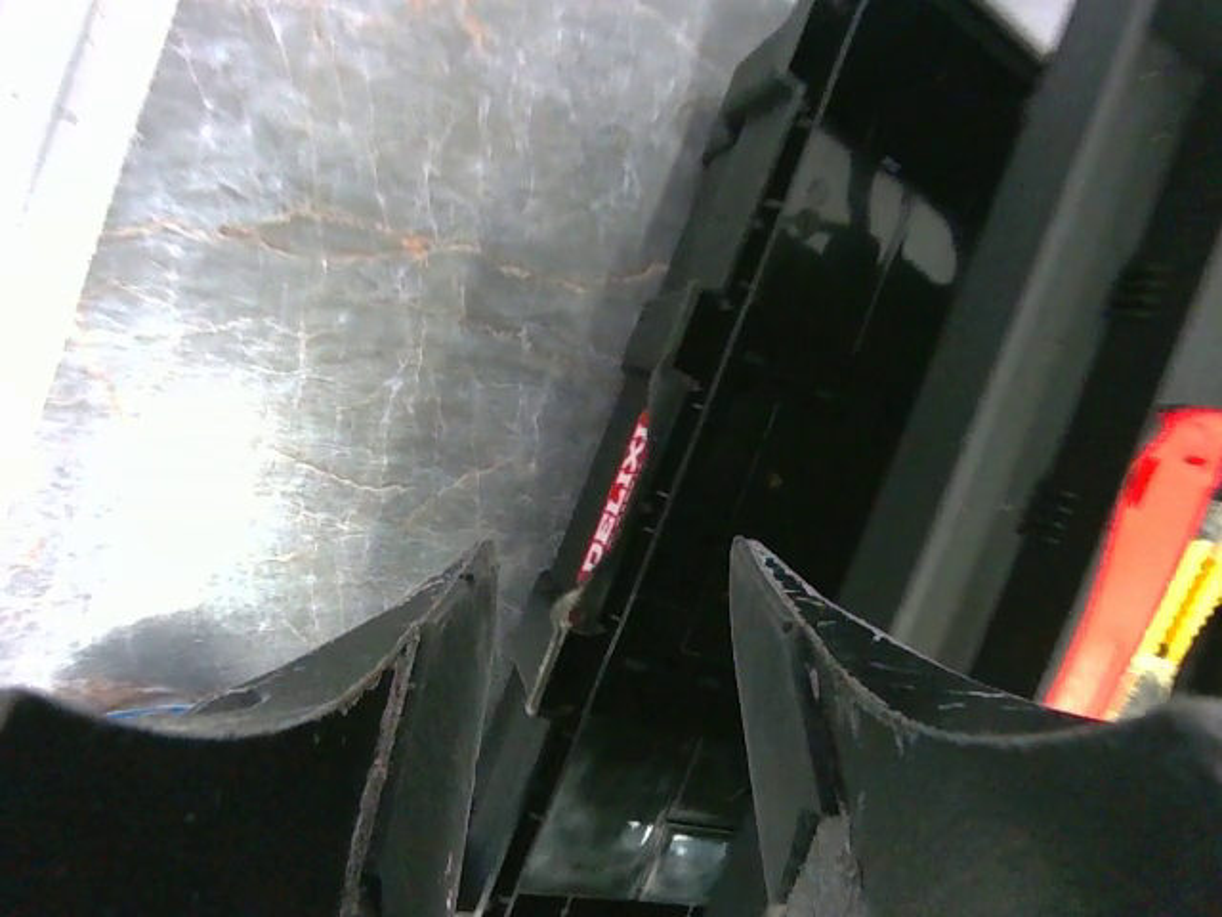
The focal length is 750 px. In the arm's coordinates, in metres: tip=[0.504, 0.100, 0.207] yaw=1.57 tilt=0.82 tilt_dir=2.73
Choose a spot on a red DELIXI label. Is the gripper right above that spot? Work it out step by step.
Red DELIXI label: at (634, 457)
Spot straight below the gripper: (441, 454)
Error right in the image ≈ 0.043 m
Error up in the image ≈ 0.008 m
Image right, in the arm's axes = (cos(yaw), sin(yaw)) = (cos(1.57), sin(1.57)) = (0.001, 1.000)
Image up, in the arm's axes = (-sin(yaw), cos(yaw)) = (-1.000, 0.001)
Move = error right × image right + error up × image up = 0.043 × (0.001, 1.000) + 0.008 × (-1.000, 0.001) = (-0.008, 0.043) m
Goal = tip + move = (0.504, 0.100) + (-0.008, 0.043) = (0.496, 0.143) m
Distance to move = √((-0.008)² + 0.043²) = 0.044 m
Lined up (within 0.02 m)? 0.044 ≥ 0.02, so no
